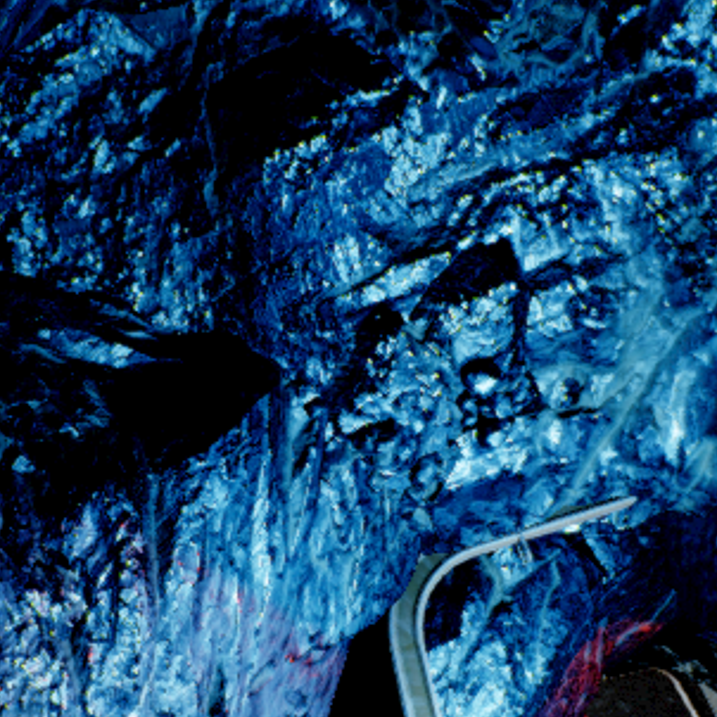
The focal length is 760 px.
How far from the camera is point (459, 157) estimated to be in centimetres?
321

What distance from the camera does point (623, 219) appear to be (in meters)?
3.61

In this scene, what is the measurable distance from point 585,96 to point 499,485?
2.09 m

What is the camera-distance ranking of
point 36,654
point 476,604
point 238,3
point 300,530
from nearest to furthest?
point 36,654
point 238,3
point 300,530
point 476,604

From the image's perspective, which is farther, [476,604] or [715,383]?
[476,604]

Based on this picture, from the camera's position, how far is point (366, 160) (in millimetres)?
3018

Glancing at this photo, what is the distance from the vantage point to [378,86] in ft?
9.56

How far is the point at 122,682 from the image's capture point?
8.15 ft

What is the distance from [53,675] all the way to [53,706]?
4.1 inches

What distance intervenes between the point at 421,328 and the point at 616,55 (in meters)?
1.26

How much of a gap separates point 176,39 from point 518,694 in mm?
3958

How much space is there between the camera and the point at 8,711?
2.08 metres

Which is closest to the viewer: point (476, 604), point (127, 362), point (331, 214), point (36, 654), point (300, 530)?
point (36, 654)

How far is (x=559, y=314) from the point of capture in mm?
3738

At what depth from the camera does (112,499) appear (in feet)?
8.12

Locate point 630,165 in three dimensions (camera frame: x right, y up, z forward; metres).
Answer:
(1.12, 0.76, 3.41)

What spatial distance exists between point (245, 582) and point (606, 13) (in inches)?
99.6

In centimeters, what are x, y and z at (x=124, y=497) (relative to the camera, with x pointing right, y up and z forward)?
(-80, -48, 251)

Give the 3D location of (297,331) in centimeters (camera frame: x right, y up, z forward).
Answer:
(-27, 9, 330)

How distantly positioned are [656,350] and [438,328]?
1413 millimetres

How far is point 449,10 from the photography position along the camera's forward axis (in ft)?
8.83

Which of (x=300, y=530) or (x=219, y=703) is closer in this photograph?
(x=219, y=703)

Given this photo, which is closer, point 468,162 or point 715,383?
point 468,162
